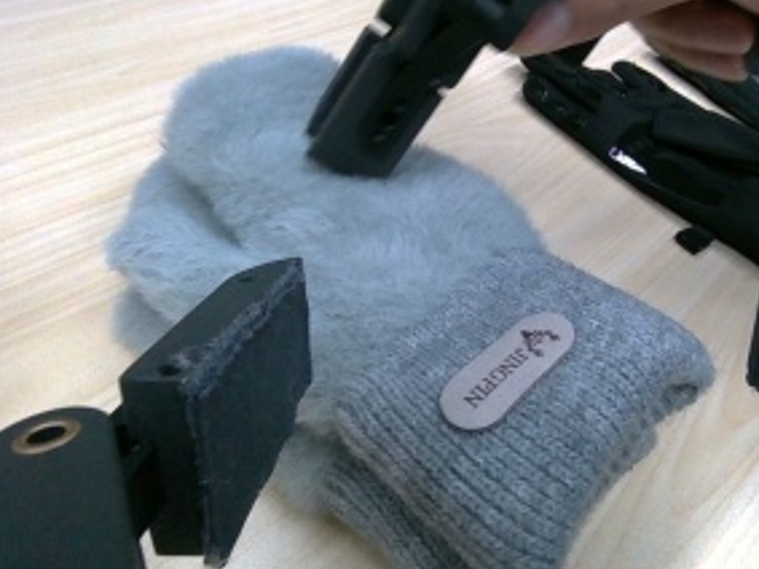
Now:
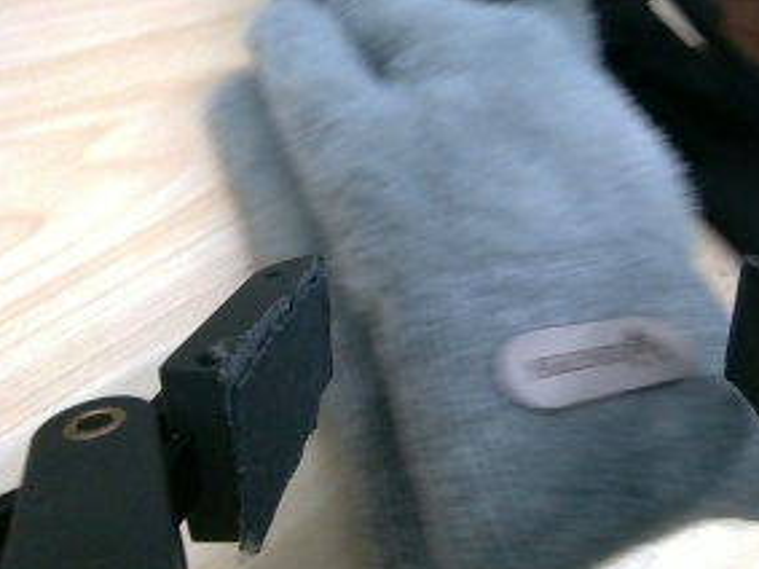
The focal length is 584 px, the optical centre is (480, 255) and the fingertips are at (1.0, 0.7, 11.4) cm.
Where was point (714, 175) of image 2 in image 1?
[736, 210]
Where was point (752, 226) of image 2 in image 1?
out of view
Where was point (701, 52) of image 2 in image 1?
[714, 115]
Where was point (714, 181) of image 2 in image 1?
[736, 215]
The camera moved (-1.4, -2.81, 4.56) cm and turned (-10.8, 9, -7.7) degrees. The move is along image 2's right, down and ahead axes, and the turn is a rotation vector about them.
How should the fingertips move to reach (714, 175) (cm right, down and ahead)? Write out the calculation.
In image 1: (736, 210)
Lens distortion: small
With the camera's turn undone = (736, 210) rotated by (10.8, -9, 7.7) degrees = (649, 130)
Parallax in x = 649 - 714 = -65 px
Pixels from centre = 649 - 480 = 169 px
Depth = (focal length * move right - pixels from centre * move ahead) / parallax = (584 * (-1.4) - 169 * 4.56) / (-65) = (-817.6 - 770.64) / (-65) = -1588.24 / (-65) = 24.4 cm
Right of the camera = (x - centre x) * depth / focal length = (714 - 480) * 24.4 / 584 = 9.8 cm
Down from the camera = (y - centre y) * depth / focal length = (175 - 255) * 24.4 / 584 = -3.3 cm
From the fingertips = (right, down, depth) - fingertips = (9.8, -3.3, 24.4) - (1.0, 0.7, 11.4) = (8.8, -4.0, 13.0) cm
Between the fingers? no
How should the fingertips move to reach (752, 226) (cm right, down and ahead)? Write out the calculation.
In image 1: out of view, so can't triangulate
Depth by eye ~ 23.0 cm
Right of the camera = (x - centre x) * depth / focal length = (752 - 480) * 23.0 / 584 = 10.7 cm
Down from the camera = (y - centre y) * depth / focal length = (226 - 255) * 23.0 / 584 = -1.1 cm
From the fingertips = (right, down, depth) - fingertips = (10.7, -1.1, 23.0) - (1.0, 0.7, 11.4) = (9.7, -1.8, 11.6) cm
Between the fingers? no
